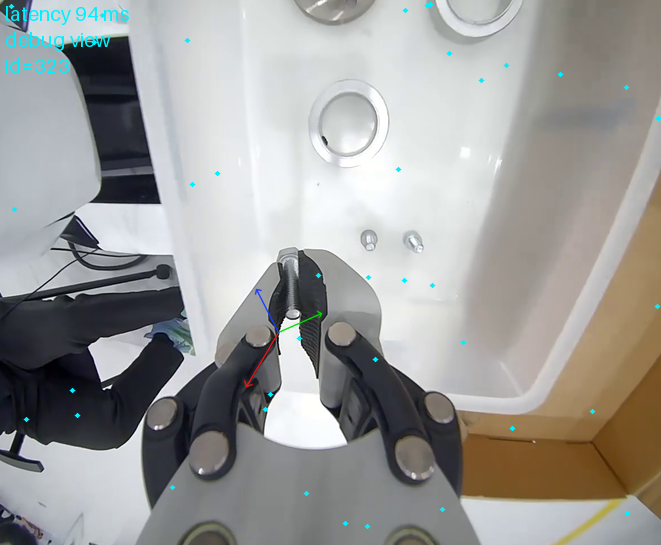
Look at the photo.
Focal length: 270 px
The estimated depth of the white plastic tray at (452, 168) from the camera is 0.184 m.
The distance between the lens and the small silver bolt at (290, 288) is 0.123 m.
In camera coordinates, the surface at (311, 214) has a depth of 0.209 m.
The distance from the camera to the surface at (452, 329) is 0.220 m.
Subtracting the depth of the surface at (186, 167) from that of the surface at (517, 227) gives 0.051 m.
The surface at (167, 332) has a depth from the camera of 1.026 m.
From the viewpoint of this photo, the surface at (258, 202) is 0.209 m away.
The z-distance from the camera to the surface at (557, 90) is 0.139 m.
